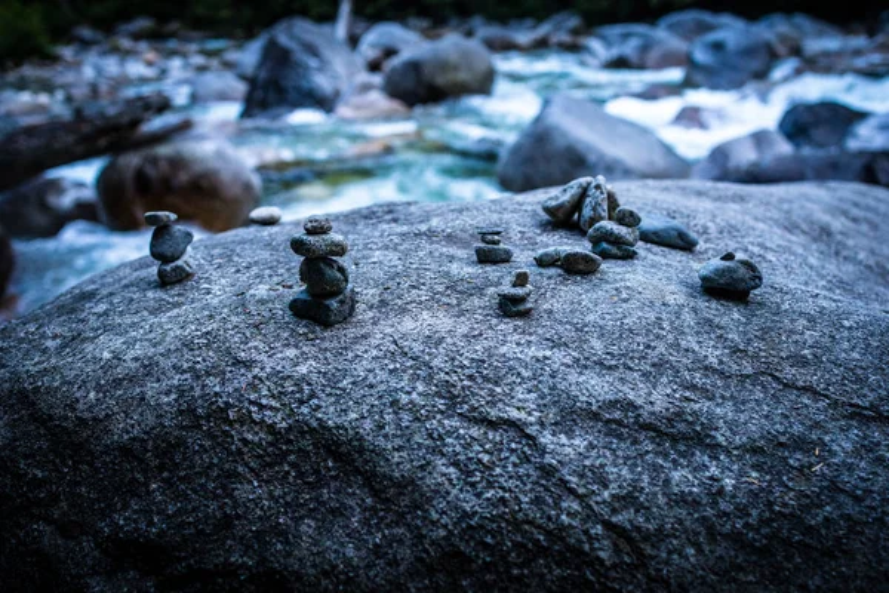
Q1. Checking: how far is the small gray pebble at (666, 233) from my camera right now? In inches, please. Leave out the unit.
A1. 48

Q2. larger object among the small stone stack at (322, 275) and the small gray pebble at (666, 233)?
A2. small stone stack

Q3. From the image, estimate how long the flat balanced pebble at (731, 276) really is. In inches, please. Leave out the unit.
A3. 4

